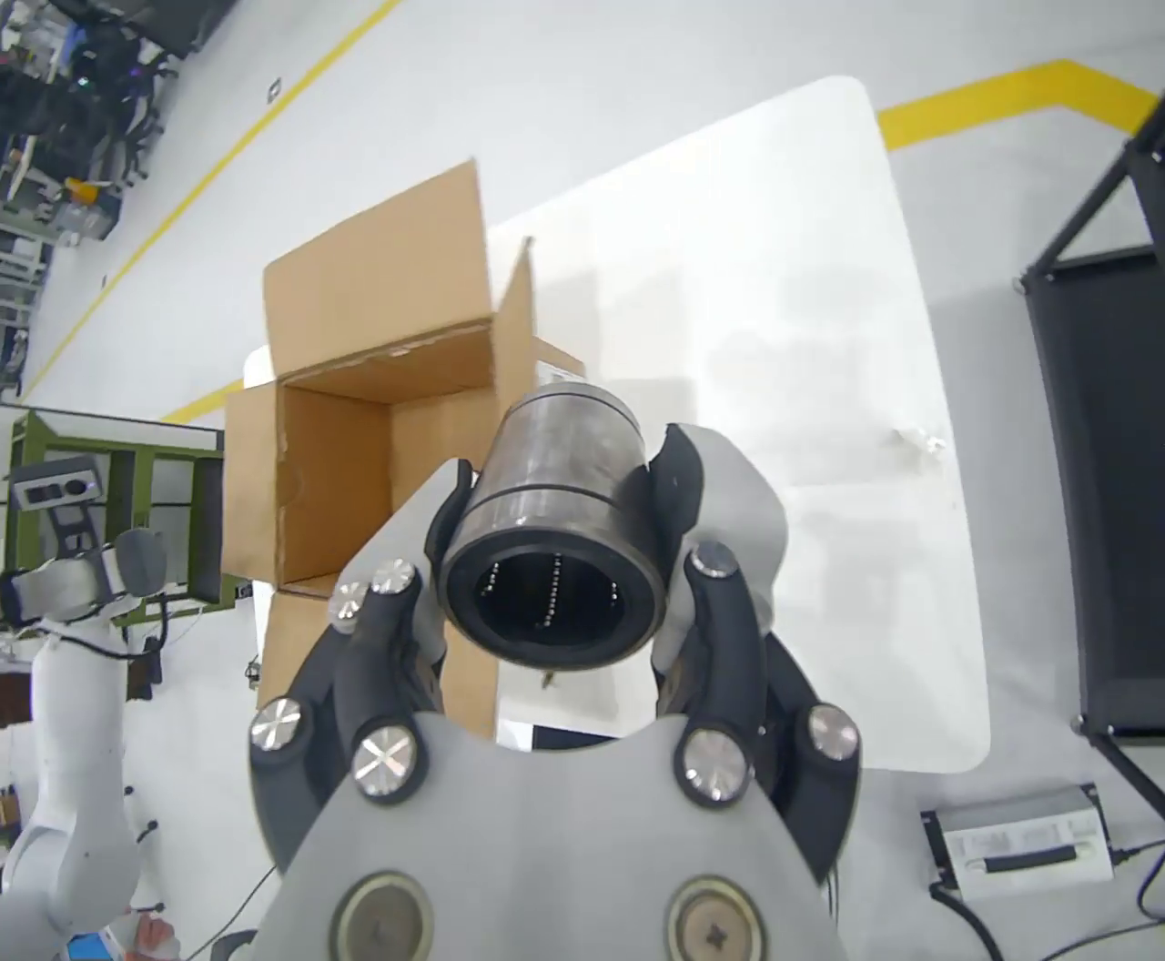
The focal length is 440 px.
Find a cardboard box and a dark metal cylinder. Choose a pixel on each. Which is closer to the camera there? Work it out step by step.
Cardboard box: at (398, 365), depth ~ 42.4 cm
Dark metal cylinder: at (552, 575), depth ~ 11.4 cm
Compare the depths: 11.4 < 42.4
Closer to the camera: dark metal cylinder
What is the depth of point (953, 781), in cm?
72.3
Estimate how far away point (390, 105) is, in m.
1.74
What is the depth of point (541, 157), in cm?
133.9
